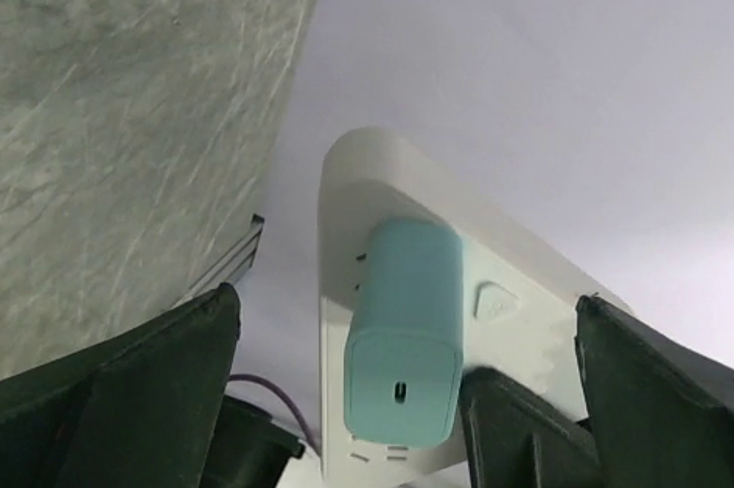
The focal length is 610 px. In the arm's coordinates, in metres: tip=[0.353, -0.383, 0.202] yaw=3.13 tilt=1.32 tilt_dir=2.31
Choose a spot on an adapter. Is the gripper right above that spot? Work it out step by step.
Adapter: pixel (405, 330)
Spot straight below the gripper: (404, 304)
Gap right in the picture ~ -0.004 m
Gap up in the picture ~ 0.011 m, ignoring height (the point only appears below the landing spot because of the viewpoint)
Picture right, in the arm's axes = (cos(yaw), sin(yaw)) = (cos(3.13), sin(3.13)) = (-1.000, 0.012)
Picture up, in the arm's axes = (-sin(yaw), cos(yaw)) = (-0.012, -1.000)
Move = gap right * picture right + gap up * picture up = -0.004 * (-1.000, 0.012) + 0.011 * (-0.012, -1.000) = (0.004, -0.011) m
Goal = tip + move = (0.353, -0.383) + (0.004, -0.011) = (0.357, -0.394) m
Distance to move = sqrt(0.004**2 + (-0.011)**2) = 0.012 m
Lined up (within 0.02 m)? 0.012 < 0.02, so yes
